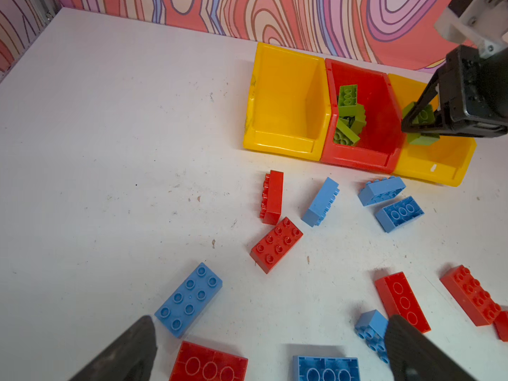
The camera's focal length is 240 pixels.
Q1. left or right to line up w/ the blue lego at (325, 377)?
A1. The lateral correction needed for the blue lego at (325, 377) is to the right.

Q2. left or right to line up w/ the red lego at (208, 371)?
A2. The lateral correction needed for the red lego at (208, 371) is to the left.

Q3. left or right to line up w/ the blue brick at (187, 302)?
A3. The lateral correction needed for the blue brick at (187, 302) is to the left.

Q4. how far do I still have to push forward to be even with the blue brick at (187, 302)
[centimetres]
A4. To be level with the blue brick at (187, 302), the gripper must still advance 10.9 cm.

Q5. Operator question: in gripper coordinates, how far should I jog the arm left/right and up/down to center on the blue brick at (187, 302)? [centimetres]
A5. In the gripper frame, pointing the fingers straight at the blue brick at (187, 302) calls for a shift of 8.3 cm left and 11.2 cm down.

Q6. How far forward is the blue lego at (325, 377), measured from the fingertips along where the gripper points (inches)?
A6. Along the gripper's pointing direction, the blue lego at (325, 377) lies ahead of the fingertips by 2.8 in.

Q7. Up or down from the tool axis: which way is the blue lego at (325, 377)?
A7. To aim directly at the blue lego at (325, 377), the end effector must shift, in its own frame, down.

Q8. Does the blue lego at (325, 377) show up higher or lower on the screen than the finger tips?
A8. The blue lego at (325, 377) is lower in the 2D image.

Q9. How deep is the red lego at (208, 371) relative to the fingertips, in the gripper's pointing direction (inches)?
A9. Looking down the gripper's axis, the fingertips are behind the red lego at (208, 371) by 2.5 in.

